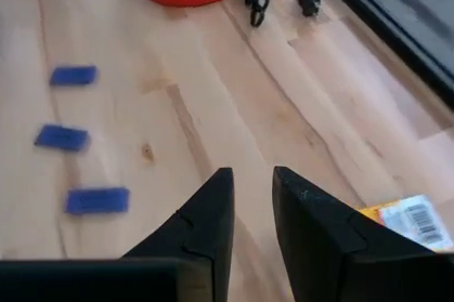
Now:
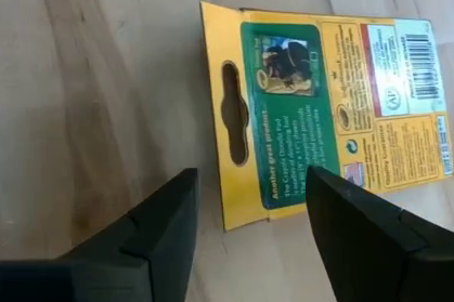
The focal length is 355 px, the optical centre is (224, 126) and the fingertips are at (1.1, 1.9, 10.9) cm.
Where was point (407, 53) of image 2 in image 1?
[412, 218]
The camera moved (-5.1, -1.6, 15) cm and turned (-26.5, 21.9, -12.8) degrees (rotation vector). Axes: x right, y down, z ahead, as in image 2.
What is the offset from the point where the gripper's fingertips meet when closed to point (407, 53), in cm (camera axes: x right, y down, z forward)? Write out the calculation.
In image 1: (412, 218)
Lens distortion: small
With the camera's turn undone = (412, 218) rotated by (26.5, -21.9, 12.8) degrees = (254, 70)
Parallax in x = 254 - 407 = -153 px
Pixels from centre = 254 - 224 = 30 px
Depth = (focal length * move right - pixels from centre * move ahead) / parallax = (355 * (-5.1) - 30 * 15) / (-153) = (-1810.5 - 450) / (-153) = -2260.5 / (-153) = 14.8 cm
Right of the camera = (x - centre x) * depth / focal length = (407 - 224) * 14.8 / 355 = 7.6 cm
Down from the camera = (y - centre y) * depth / focal length = (53 - 126) * 14.8 / 355 = -3.0 cm
Offset = (right, down, depth) - fingertips = (7.6, -3.0, 14.8) - (1.1, 1.9, 10.9) = (6.5, -4.9, 3.9) cm
If I closed now, would that point be between the fingertips? no
